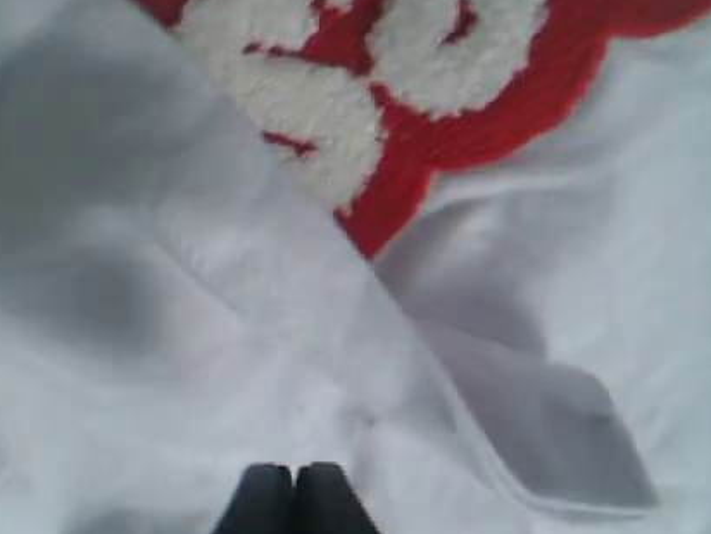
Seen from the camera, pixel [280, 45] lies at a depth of 15.4 cm.
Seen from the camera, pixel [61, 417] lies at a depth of 14.1 cm.
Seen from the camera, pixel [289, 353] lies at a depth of 14.8 cm.
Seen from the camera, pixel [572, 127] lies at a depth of 15.6 cm.
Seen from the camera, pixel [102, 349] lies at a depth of 13.6 cm.
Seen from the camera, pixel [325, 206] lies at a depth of 15.4 cm.
